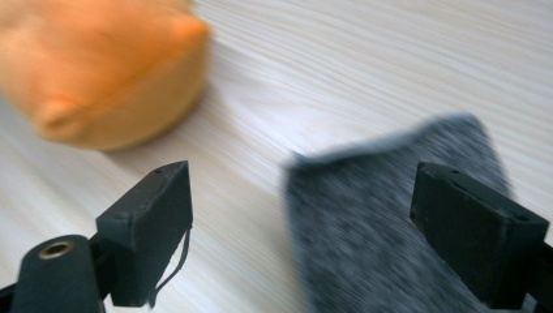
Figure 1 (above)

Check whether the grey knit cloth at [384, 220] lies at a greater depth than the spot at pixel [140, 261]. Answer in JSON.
{"result": true}
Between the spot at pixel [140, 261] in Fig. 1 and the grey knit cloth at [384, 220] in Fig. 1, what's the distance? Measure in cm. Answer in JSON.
{"result_cm": 13.0}
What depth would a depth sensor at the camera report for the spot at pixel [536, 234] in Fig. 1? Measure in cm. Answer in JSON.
{"result_cm": 6.1}
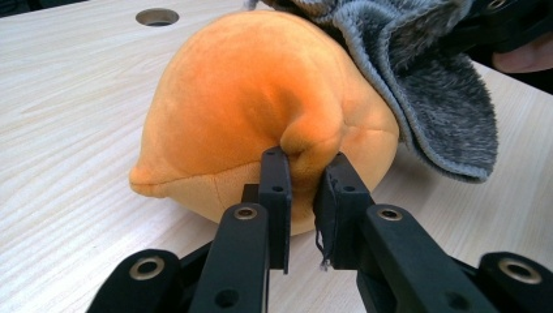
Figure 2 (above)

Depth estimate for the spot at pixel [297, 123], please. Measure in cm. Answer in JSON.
{"result_cm": 9.0}
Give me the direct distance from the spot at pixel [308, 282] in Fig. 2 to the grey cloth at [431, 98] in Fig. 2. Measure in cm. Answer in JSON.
{"result_cm": 12.5}
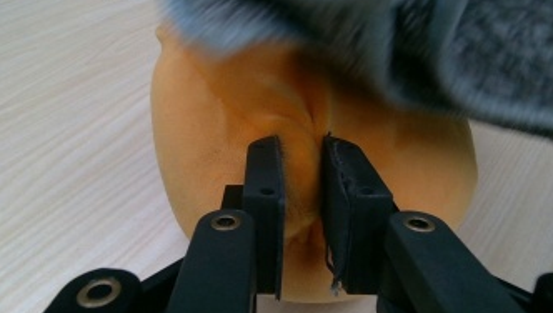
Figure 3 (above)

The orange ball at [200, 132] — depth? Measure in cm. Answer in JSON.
{"result_cm": 10.6}
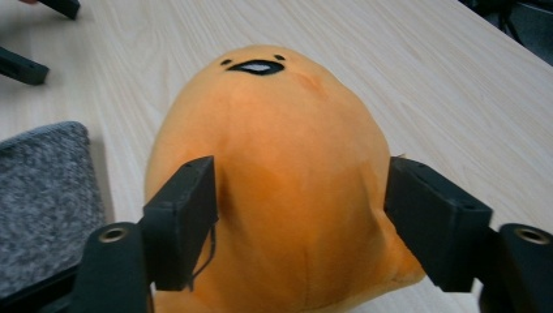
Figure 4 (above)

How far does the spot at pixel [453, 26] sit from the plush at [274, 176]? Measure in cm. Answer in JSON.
{"result_cm": 33.5}
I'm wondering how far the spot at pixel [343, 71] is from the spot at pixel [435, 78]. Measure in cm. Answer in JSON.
{"result_cm": 8.8}
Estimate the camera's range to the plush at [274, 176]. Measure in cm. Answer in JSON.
{"result_cm": 8.7}
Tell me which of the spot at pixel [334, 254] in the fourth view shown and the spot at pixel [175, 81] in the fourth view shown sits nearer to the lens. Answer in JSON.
{"result": "spot at pixel [334, 254] in the fourth view shown"}
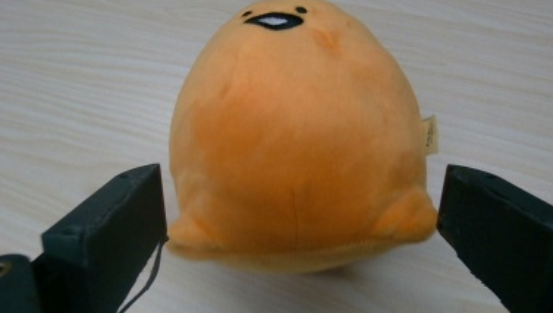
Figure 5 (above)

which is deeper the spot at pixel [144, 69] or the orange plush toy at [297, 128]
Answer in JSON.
{"result": "spot at pixel [144, 69]"}
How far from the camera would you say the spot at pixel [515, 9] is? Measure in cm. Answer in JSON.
{"result_cm": 27.8}
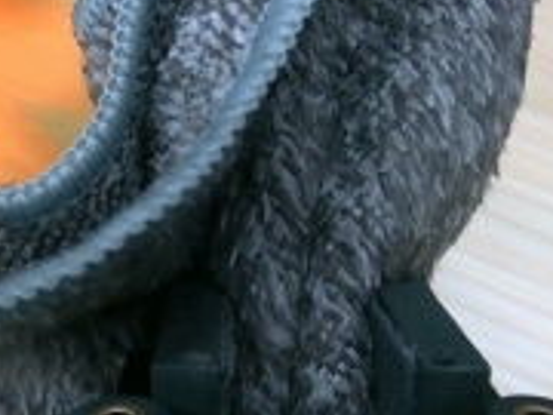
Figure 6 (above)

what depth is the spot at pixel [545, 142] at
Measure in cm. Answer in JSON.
{"result_cm": 26.6}
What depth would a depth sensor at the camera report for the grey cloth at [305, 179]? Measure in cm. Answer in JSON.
{"result_cm": 9.2}
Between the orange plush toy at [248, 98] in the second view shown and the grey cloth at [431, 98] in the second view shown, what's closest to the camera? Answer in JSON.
{"result": "orange plush toy"}
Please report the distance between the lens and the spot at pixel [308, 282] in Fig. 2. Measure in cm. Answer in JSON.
{"result_cm": 15.8}
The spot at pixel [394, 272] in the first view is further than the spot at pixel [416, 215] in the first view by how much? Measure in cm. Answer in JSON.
{"result_cm": 5.0}
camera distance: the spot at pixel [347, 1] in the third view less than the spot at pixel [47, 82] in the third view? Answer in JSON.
{"result": true}
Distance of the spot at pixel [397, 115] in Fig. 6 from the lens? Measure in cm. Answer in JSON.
{"result_cm": 9.3}
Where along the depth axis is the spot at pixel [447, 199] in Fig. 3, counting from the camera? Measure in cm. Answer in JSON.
{"result_cm": 12.8}
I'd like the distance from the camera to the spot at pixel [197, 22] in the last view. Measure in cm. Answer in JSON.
{"result_cm": 9.1}
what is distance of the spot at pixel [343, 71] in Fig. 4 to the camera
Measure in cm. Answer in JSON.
{"result_cm": 27.0}
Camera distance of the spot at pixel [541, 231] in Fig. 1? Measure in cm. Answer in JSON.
{"result_cm": 6.1}
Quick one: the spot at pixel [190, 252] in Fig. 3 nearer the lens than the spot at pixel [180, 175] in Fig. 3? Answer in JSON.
{"result": true}
